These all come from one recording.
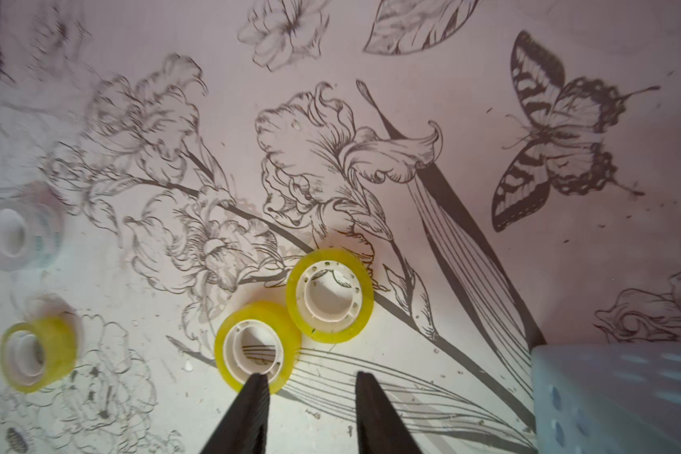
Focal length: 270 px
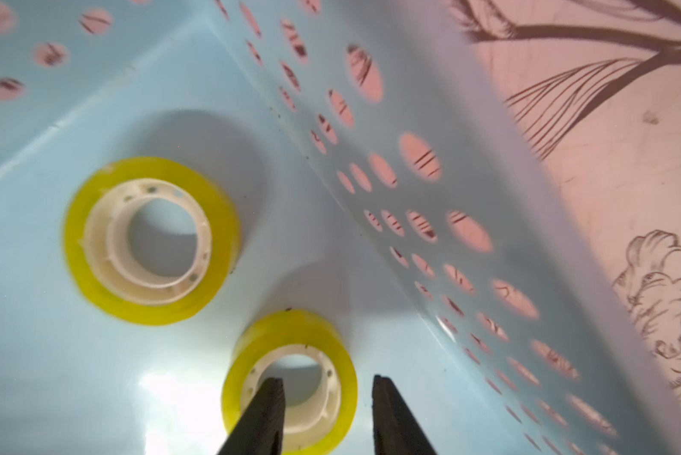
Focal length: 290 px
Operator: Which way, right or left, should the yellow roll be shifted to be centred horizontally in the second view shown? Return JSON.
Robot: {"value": "right"}
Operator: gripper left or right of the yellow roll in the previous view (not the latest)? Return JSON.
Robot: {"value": "right"}
